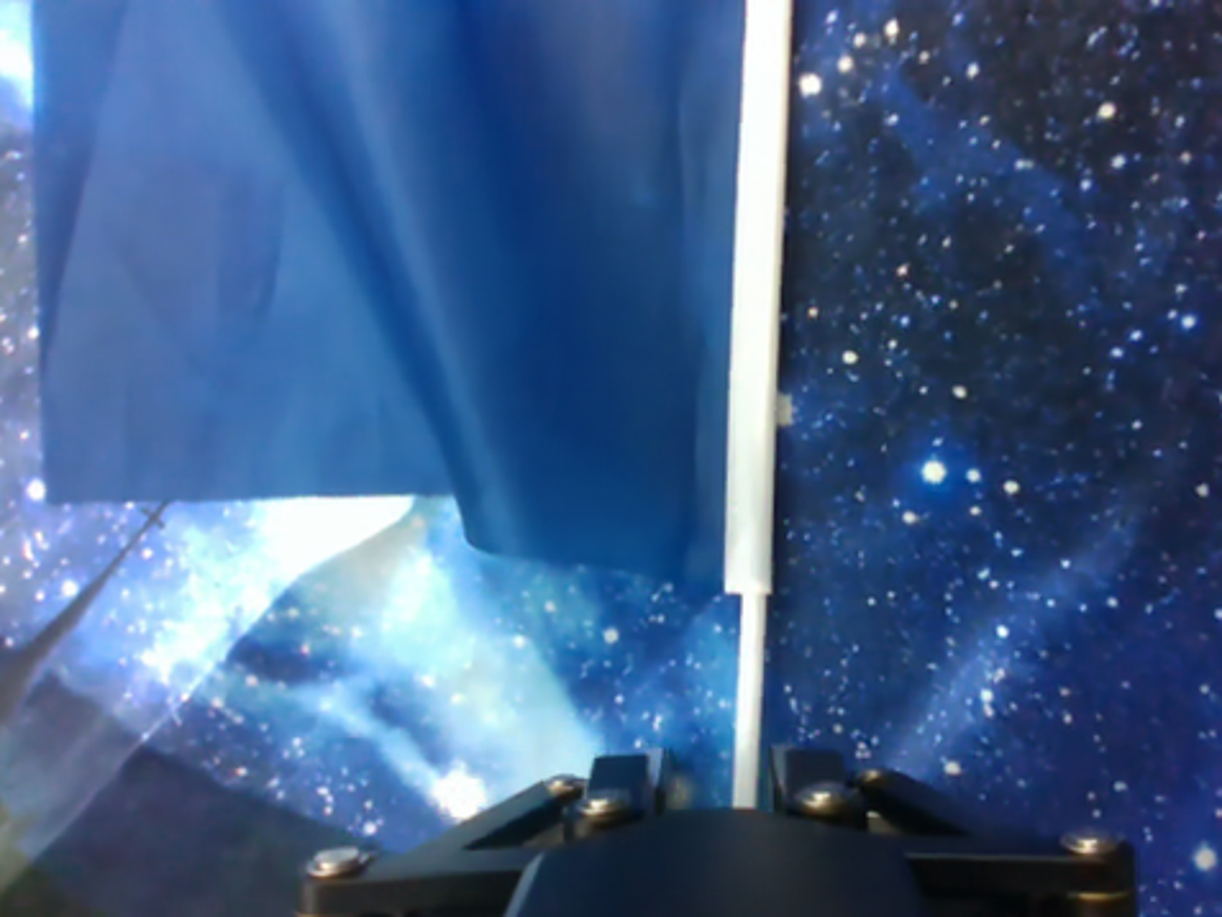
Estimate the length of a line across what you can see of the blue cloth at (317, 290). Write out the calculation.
Actual size ≈ 15.7 cm
Opposite edges: (42, 290), (728, 290)
Size in pixels = 728 - 42 = 686 px
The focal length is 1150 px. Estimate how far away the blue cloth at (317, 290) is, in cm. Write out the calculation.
Depth = focal length * actual size / size in pixels = 1150 * 15.7 / 686 = 26.3 cm
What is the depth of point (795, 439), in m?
0.258
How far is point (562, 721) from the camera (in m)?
0.260
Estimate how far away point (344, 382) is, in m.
0.262
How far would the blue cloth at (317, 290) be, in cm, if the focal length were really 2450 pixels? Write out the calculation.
Depth = focal length * actual size / size in pixels = 2450 * 15.7 / 686 = 56.1 cm
